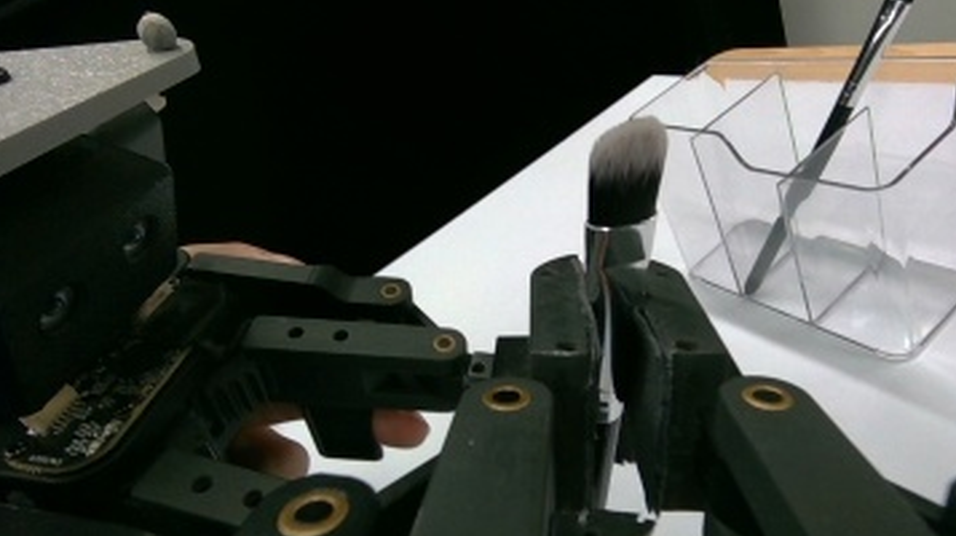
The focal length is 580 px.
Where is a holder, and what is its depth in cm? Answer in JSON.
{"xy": [871, 277], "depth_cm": 21.5}
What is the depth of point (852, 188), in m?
0.20
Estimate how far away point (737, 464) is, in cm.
6.5
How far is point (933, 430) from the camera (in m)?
0.21
